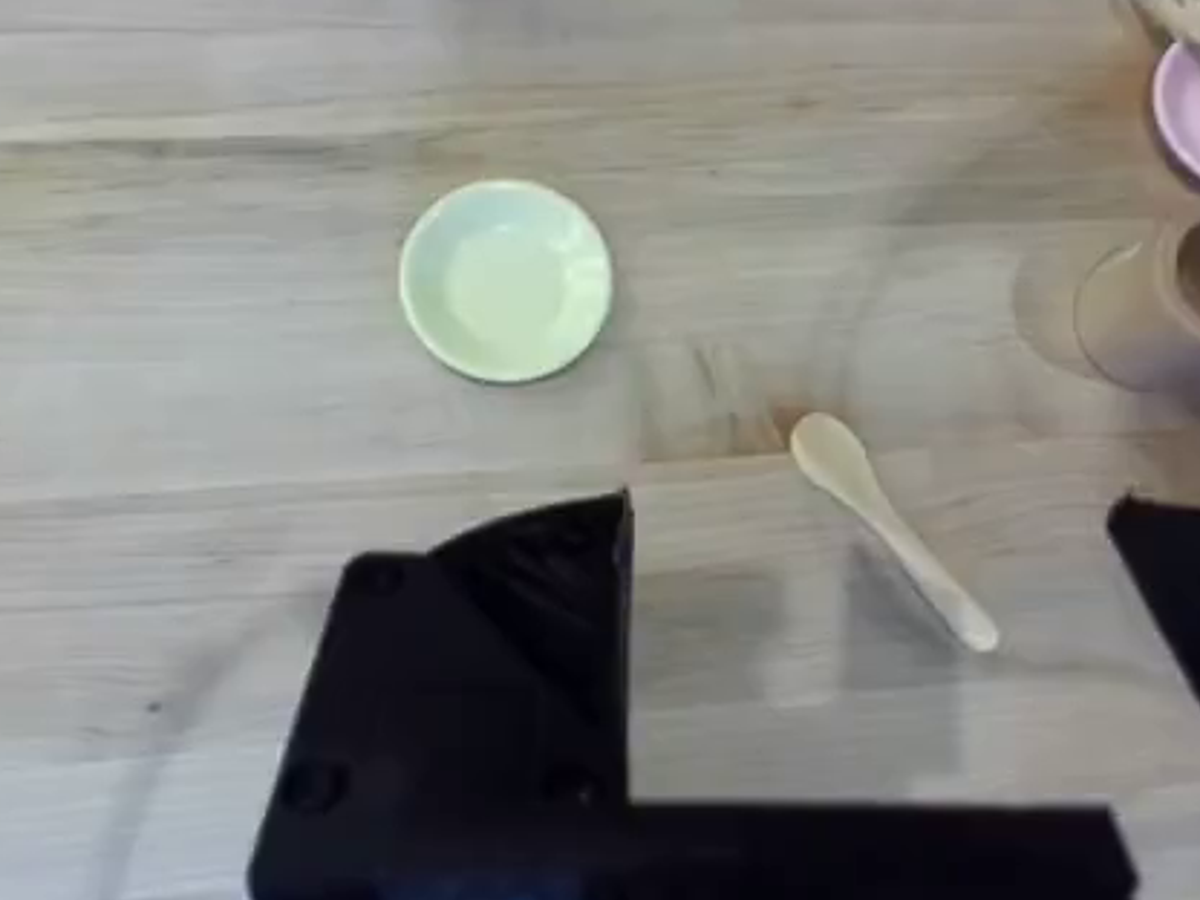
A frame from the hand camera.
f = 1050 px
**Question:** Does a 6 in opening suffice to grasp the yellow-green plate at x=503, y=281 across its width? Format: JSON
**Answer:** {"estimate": true}

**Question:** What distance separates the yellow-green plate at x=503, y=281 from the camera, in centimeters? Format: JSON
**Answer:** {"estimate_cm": 40.4}

